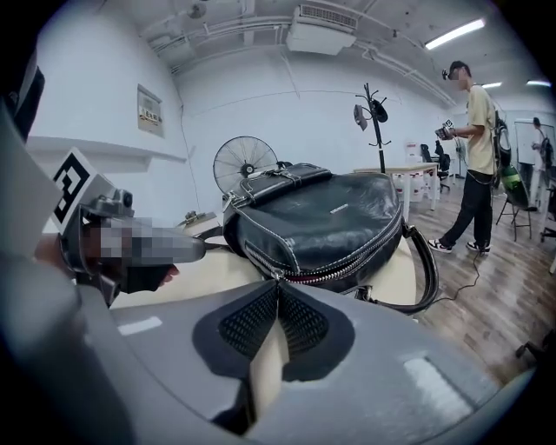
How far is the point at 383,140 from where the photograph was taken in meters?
1.848

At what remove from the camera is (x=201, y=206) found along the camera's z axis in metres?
1.740

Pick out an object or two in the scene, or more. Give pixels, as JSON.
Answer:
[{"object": "person", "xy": [474, 156]}]

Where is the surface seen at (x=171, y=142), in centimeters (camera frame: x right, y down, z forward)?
(-130.1, -93.5, 120.9)

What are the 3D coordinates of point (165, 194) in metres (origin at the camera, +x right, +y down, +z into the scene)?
(-1.205, -0.261, 1.144)

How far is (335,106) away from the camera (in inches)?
64.39

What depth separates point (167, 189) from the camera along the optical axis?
3.850 feet

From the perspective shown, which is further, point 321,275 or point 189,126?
point 189,126

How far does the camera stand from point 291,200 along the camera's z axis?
0.203 meters

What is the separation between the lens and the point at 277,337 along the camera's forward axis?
0.353ft

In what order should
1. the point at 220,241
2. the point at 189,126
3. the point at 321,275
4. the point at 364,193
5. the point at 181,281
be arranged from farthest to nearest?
1. the point at 189,126
2. the point at 220,241
3. the point at 181,281
4. the point at 364,193
5. the point at 321,275

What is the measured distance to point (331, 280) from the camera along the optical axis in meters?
0.098

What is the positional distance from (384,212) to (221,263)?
300 mm

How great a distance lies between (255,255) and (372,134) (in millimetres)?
2827

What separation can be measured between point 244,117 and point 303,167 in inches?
73.87

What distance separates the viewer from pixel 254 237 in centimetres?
14.6

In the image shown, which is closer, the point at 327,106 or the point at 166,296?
the point at 166,296

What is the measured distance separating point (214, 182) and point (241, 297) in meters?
1.922
